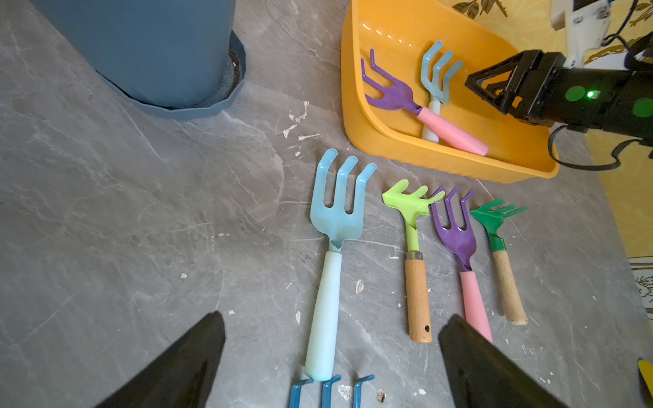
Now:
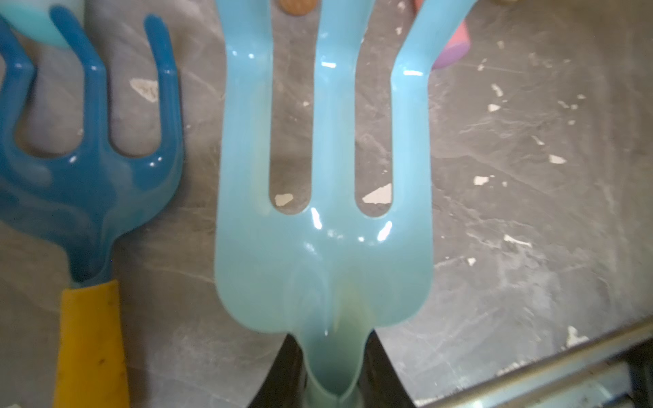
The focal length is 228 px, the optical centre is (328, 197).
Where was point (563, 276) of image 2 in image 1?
out of view
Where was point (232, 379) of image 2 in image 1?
out of view
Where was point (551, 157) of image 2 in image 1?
out of view
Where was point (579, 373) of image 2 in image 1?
out of view
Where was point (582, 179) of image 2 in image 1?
out of view
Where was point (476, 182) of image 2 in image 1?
out of view
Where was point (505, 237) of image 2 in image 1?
out of view
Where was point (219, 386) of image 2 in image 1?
out of view
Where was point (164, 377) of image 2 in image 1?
out of view
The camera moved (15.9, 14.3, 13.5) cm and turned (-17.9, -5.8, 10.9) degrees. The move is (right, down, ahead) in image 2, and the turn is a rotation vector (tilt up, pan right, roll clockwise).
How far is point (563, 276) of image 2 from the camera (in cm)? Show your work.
Match in image 1: out of view, so can't triangulate
Estimated depth ≈ 17.9 cm
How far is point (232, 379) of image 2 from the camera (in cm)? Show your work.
Match in image 1: out of view, so can't triangulate
Estimated depth ≈ 12.0 cm
